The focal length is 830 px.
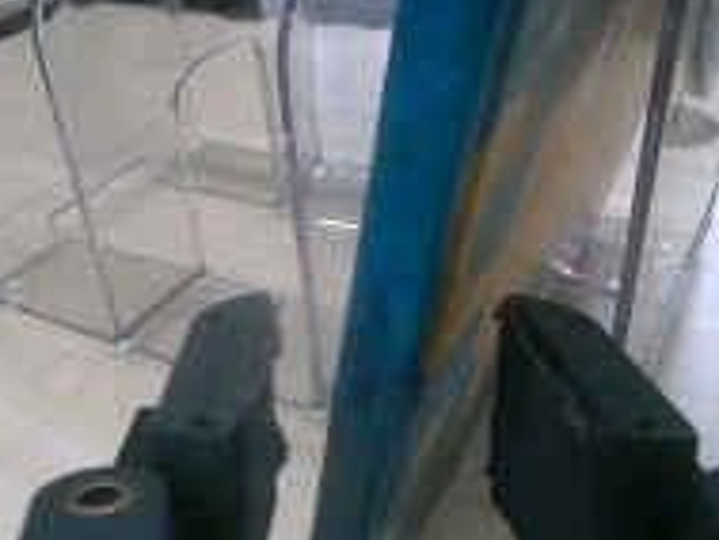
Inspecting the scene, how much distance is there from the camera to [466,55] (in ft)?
0.241

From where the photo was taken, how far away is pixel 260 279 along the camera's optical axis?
31.4 cm

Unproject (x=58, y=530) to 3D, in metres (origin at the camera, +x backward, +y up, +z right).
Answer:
(-0.063, -0.020, -0.024)

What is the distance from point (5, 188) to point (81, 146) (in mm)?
90

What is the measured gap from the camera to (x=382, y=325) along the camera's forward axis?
90 mm

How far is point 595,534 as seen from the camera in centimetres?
7.6

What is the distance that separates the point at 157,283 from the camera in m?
0.291

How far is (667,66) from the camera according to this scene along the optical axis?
0.148 m

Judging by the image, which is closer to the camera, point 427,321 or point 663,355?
point 427,321

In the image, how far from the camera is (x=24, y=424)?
0.834ft

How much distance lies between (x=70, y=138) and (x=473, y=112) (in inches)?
7.30

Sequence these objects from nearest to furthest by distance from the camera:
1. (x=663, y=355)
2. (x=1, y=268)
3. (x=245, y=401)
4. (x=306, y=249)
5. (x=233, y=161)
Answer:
(x=245, y=401) → (x=306, y=249) → (x=663, y=355) → (x=1, y=268) → (x=233, y=161)

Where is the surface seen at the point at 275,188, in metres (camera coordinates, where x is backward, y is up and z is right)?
(-0.372, 0.036, -0.038)

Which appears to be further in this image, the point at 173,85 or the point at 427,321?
the point at 173,85

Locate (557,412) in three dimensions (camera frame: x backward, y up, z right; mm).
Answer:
(-83, -14, 20)

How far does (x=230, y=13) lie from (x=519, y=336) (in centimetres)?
24.2

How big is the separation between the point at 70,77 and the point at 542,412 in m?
0.190

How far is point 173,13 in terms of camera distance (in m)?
0.278

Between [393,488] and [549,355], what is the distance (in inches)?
1.29

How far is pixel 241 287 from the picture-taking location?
1.001ft

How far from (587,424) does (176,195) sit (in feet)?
0.777

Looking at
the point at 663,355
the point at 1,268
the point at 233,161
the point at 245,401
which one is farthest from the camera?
the point at 233,161

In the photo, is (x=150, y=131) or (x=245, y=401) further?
(x=150, y=131)
